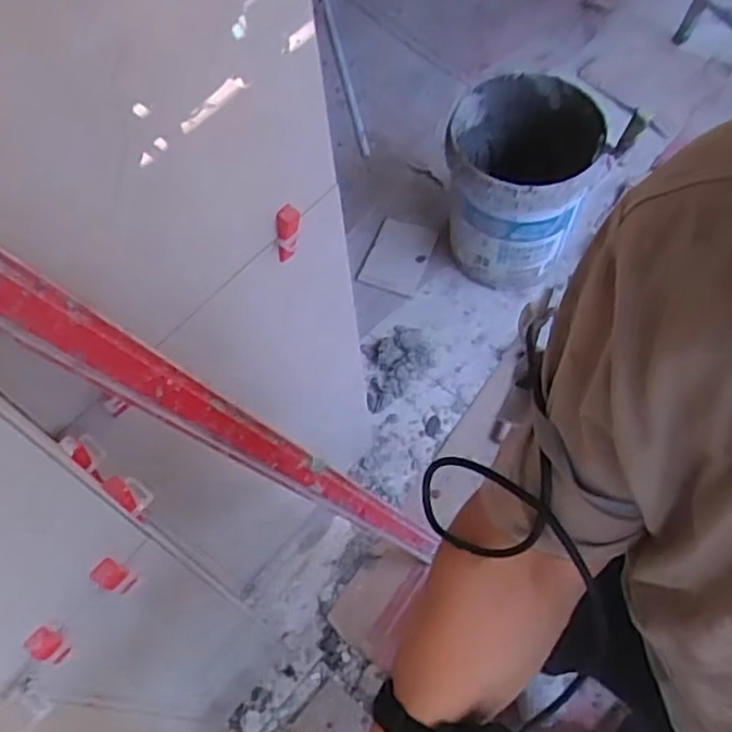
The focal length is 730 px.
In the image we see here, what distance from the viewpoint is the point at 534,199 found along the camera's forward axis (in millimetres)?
1327

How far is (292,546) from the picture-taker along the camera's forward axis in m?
1.350

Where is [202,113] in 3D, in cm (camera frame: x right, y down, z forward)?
(-39.1, -60.4, 174.7)

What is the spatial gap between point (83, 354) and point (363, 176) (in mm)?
1337

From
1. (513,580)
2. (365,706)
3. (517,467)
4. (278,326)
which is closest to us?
(517,467)

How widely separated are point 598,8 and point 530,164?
2.818 feet

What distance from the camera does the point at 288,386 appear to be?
1433 mm

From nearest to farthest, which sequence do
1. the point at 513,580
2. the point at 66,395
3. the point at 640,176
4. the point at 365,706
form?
the point at 513,580 → the point at 66,395 → the point at 365,706 → the point at 640,176

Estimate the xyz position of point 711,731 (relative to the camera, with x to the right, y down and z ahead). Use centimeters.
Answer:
(19.9, 21.1, 42.1)

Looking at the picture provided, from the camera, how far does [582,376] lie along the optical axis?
0.337 m

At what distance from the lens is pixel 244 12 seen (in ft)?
6.084

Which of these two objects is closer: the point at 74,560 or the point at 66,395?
the point at 74,560

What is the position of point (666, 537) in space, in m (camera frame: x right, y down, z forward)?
(0.149, 0.085, 0.362)

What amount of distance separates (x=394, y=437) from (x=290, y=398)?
8.70 inches

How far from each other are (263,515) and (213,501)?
0.117 metres

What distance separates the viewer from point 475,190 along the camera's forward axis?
1385 mm

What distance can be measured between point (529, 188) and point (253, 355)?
59.5 cm

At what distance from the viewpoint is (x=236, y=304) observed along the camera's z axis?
1.345 meters

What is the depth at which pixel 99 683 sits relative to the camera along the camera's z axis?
28.67 inches

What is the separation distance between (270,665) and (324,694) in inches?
4.14

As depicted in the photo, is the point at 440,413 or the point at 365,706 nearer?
the point at 365,706

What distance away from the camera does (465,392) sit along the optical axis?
1.488 metres

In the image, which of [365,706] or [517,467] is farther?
[365,706]
